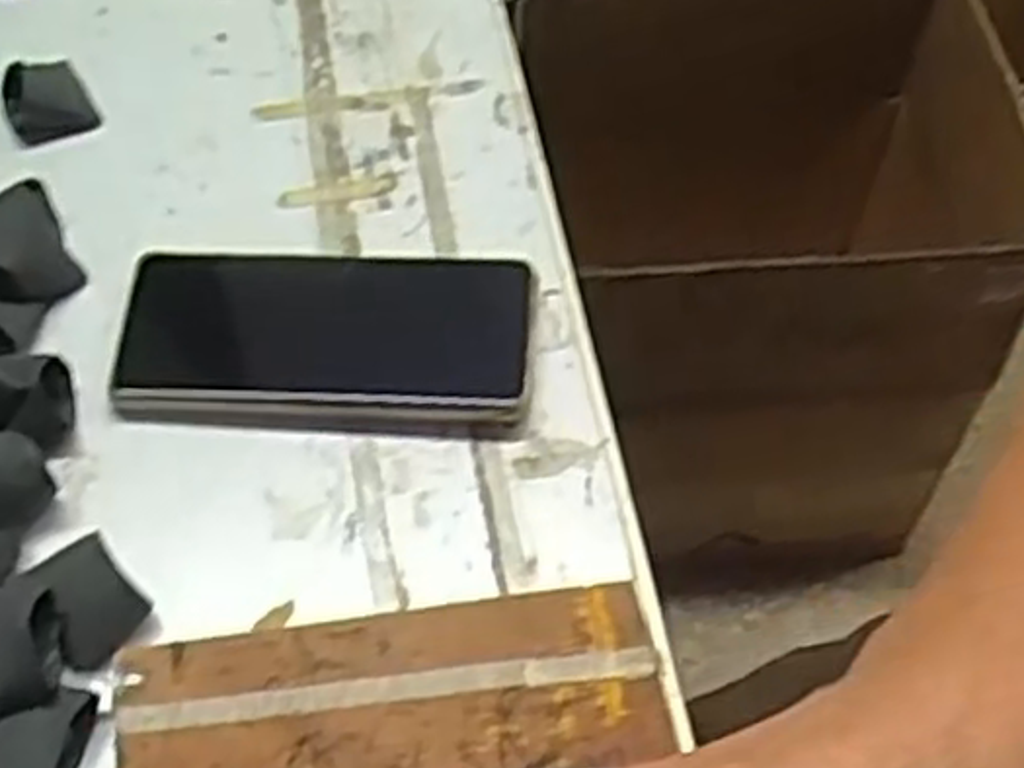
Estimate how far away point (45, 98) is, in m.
0.590
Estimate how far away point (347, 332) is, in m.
0.510
